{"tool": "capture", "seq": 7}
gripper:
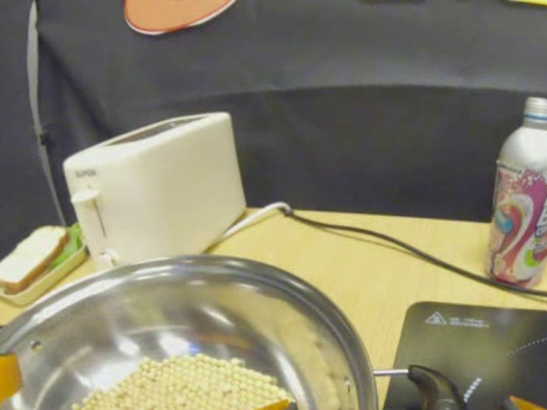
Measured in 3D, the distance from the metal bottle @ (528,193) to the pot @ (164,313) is 12.6 inches.
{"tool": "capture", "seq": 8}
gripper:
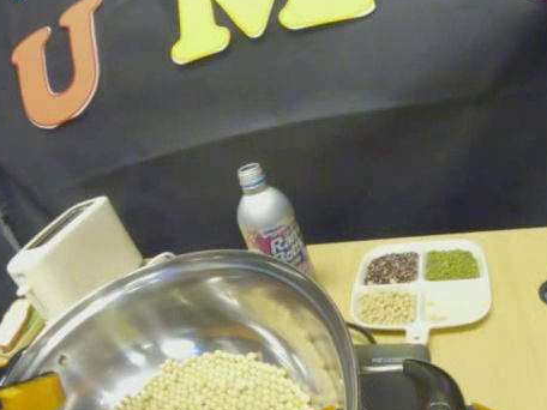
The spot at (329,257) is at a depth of 22.2 inches.
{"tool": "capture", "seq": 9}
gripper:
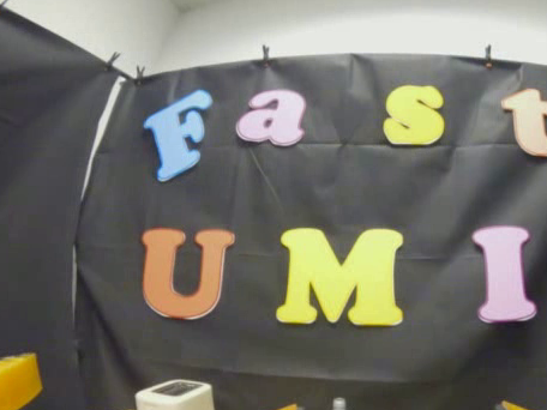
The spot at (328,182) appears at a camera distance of 47.4 inches.
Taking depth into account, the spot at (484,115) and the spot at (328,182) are 23.8 inches apart.
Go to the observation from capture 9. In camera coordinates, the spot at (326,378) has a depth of 38.3 inches.
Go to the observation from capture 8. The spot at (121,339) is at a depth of 10.2 inches.
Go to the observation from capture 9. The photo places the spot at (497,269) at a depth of 36.0 inches.
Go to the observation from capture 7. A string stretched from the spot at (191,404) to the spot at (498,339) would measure 8.0 inches.
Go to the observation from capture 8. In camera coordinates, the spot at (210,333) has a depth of 9.9 inches.
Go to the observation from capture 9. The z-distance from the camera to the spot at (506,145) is 42.3 inches.
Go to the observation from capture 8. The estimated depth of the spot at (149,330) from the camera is 10.3 inches.
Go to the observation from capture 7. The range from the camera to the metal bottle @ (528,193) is 11.0 inches.
